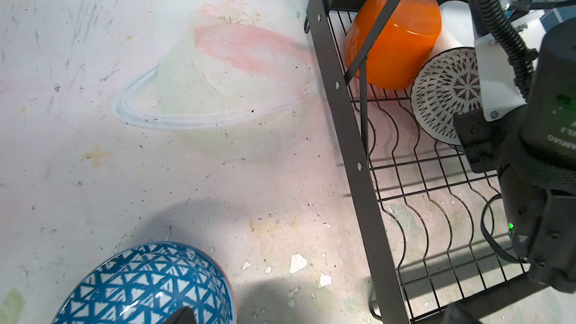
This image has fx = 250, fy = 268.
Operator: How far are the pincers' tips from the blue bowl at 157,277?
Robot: It's 18.4 cm.
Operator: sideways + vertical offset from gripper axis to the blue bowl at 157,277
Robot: Go 13.6 cm left and 8.8 cm down.
